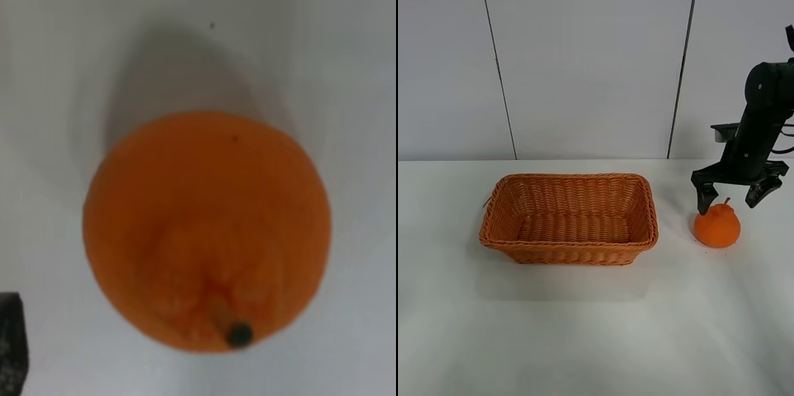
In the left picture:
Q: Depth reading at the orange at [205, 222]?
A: About 5.4 inches
